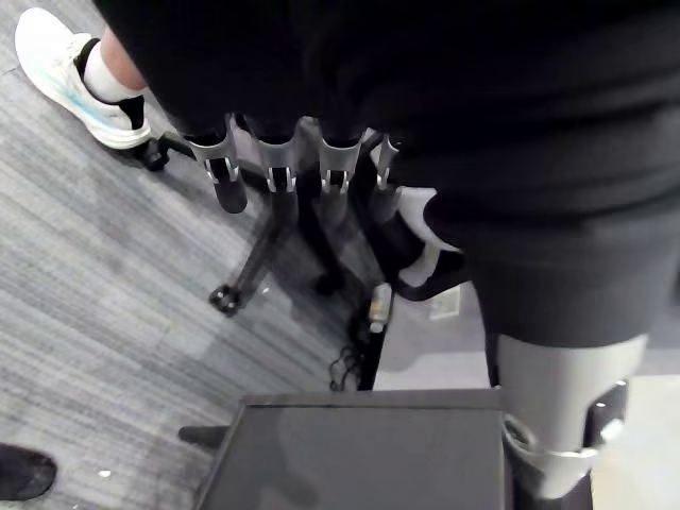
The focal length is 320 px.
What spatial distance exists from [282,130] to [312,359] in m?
0.747

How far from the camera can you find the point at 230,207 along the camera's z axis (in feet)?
0.555

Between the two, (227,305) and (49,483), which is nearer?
(49,483)

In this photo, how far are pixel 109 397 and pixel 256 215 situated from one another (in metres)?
0.458

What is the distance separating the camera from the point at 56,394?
18.87 inches

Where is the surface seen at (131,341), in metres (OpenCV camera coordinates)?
(-0.374, 0.134, 0.559)

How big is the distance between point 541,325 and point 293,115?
0.067 meters

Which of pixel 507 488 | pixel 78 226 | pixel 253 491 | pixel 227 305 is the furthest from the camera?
pixel 227 305

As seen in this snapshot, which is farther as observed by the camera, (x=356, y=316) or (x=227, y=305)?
(x=356, y=316)

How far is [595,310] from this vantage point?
0.055 metres

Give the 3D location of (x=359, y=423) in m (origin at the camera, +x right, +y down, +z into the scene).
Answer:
(0.012, 0.145, 0.292)

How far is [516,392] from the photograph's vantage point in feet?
0.229

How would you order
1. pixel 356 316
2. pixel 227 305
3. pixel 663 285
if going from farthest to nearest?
pixel 356 316 > pixel 227 305 > pixel 663 285

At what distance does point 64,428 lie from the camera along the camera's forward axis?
0.476m

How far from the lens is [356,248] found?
102.0cm

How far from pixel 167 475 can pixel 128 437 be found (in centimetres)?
9.5

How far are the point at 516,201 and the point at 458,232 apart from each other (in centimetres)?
1.2

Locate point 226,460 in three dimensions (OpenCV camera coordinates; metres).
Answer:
(-0.151, 0.248, 0.406)

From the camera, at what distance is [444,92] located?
4.9 centimetres

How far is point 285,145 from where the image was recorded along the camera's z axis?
5.30 inches

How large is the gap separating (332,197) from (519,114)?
0.131 meters

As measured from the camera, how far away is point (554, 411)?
0.066 m

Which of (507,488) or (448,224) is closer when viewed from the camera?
(448,224)
